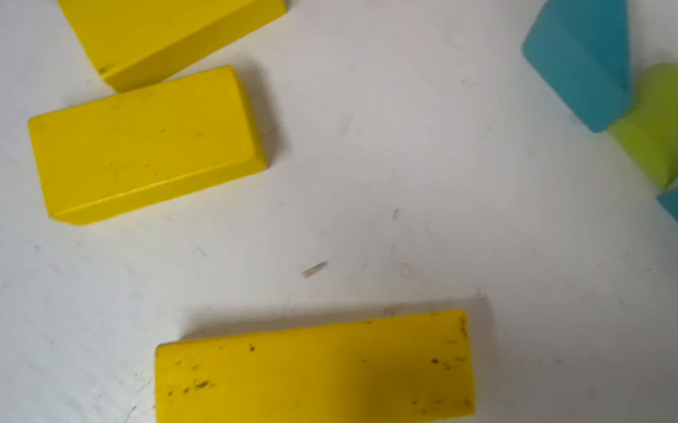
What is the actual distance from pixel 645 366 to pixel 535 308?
43 millimetres

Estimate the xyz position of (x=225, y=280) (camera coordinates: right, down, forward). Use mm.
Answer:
(-34, 21, 167)

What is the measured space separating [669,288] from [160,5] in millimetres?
191

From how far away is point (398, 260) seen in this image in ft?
0.528

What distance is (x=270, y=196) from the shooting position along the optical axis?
0.555 feet

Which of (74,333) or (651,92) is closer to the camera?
(651,92)

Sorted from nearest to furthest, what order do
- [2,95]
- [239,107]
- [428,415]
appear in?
1. [428,415]
2. [239,107]
3. [2,95]

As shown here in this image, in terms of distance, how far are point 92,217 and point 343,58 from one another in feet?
0.305

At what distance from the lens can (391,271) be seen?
161 mm

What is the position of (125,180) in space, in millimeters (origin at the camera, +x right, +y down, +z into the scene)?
(-60, -8, 159)

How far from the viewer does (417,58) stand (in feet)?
0.564

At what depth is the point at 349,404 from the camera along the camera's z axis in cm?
14.2

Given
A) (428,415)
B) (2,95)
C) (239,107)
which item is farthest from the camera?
(2,95)

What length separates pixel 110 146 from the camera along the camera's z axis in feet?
0.527

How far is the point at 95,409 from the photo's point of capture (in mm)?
164

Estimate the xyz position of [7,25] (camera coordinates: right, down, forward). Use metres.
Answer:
(-0.105, -0.057, 0.187)

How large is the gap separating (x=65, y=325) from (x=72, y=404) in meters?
0.022

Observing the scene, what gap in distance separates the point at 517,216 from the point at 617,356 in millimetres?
57

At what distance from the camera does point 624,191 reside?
15.6 cm

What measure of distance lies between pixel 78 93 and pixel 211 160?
5.6 cm

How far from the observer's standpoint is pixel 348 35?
6.92 inches

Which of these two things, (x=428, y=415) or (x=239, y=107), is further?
(x=239, y=107)

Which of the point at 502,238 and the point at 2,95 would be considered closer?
the point at 502,238
